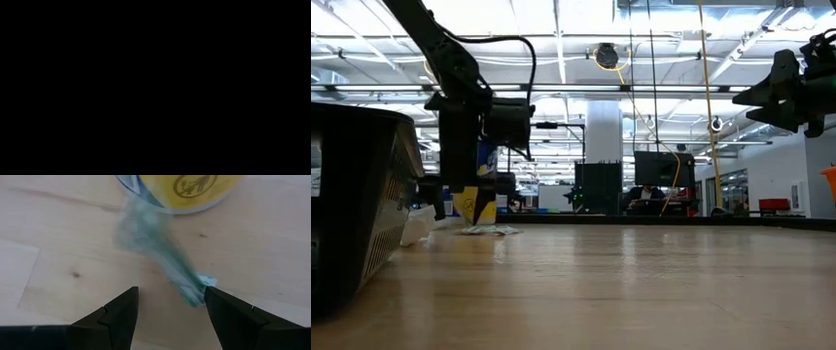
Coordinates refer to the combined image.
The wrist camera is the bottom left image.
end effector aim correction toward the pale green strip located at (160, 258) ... 7 mm to the left, 20 mm up
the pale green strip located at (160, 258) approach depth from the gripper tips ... 13 mm
